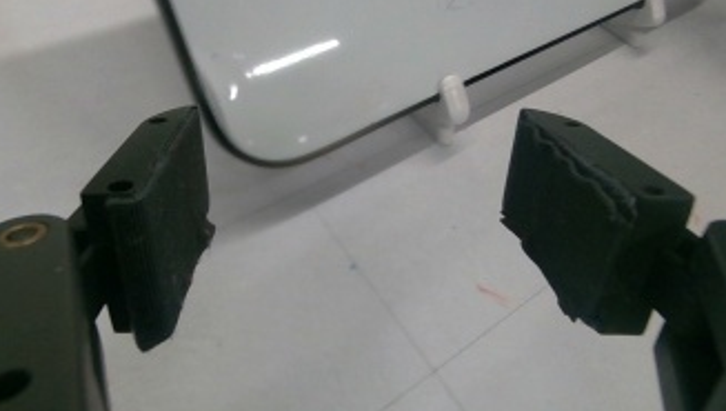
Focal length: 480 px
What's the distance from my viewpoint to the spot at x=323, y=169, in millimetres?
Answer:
223 mm
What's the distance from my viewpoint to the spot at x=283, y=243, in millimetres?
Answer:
198 mm
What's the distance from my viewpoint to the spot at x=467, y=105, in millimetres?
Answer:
226 mm
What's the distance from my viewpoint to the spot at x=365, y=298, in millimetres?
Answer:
190 mm
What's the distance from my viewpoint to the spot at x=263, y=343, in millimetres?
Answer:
174 mm
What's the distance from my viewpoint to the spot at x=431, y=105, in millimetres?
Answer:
234 mm
